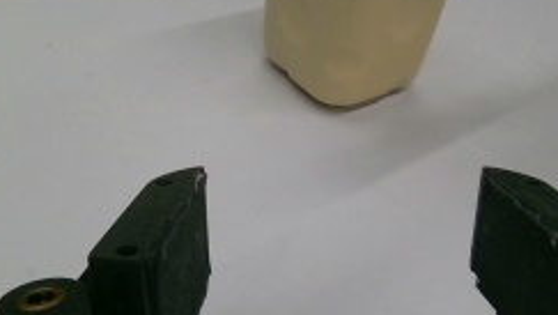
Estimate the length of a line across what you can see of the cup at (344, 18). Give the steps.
Physical size ~ 10.2 cm
Edges: (265, 18), (439, 18)
Size in the image = 439 - 265 = 174 px
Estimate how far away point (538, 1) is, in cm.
46.7
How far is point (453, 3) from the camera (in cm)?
43.3
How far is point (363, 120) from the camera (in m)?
0.299
